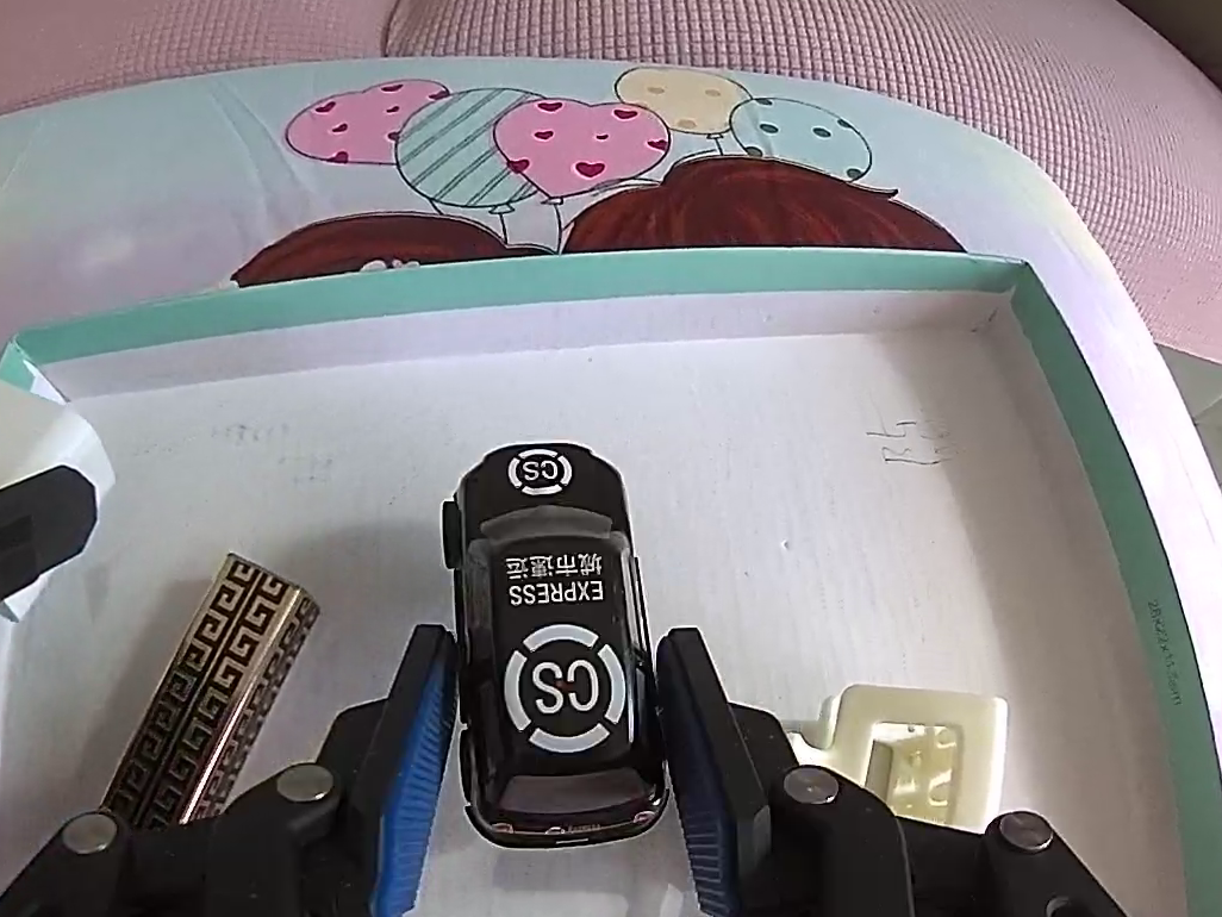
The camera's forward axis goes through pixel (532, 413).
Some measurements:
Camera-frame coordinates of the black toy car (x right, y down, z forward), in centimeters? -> (0.2, 4.3, 9.6)
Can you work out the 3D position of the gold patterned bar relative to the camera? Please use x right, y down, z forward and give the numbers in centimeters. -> (-6.3, 4.1, 13.3)
